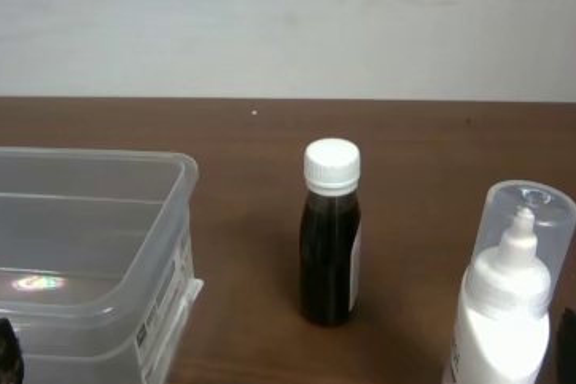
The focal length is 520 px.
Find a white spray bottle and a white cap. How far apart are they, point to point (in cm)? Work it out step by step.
White spray bottle: at (503, 319), depth ≈ 18.2 cm
White cap: at (333, 166), depth ≈ 27.0 cm
Difference across the image ≈ 7.2 cm
Depth difference = 27.0 − 18.2 = 8.8 cm
Total distance = √(difference across the image² + depth difference²) = √(7.2² + 8.8²) = 11.4 cm
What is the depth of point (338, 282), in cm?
30.1
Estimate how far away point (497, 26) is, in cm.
56.4
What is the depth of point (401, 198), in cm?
43.4
